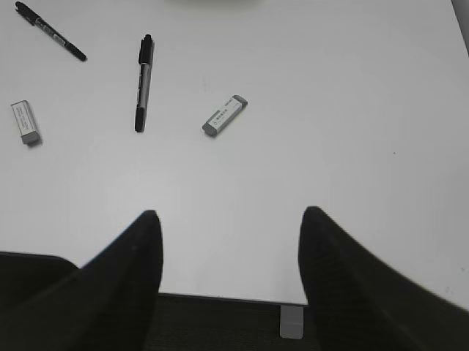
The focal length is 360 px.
Input: Determine if the end effector, advanced 20 cm along its pointing direction, would still be short of the eraser at (22, 109). (yes/no)
Output: yes
Input: distance left right from fingers to the eraser at (22, 109), in centimeters? No need to be exact.
Output: 22 to the left
